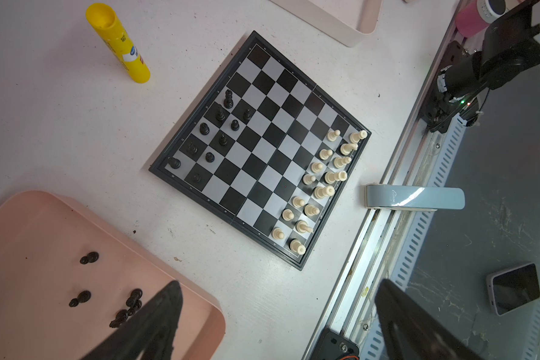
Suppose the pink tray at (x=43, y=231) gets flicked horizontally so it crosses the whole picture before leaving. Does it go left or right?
Right
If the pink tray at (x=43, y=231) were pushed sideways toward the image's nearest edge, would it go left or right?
Left
